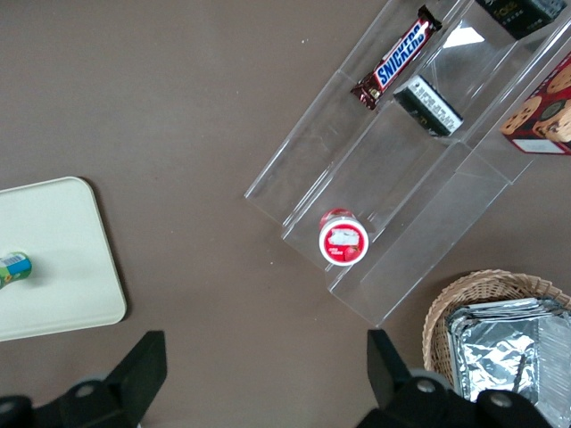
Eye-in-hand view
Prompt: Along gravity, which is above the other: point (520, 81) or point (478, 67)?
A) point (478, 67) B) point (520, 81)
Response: B

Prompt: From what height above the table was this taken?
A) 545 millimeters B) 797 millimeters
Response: A

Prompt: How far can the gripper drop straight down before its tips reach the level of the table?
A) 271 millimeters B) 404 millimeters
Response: B

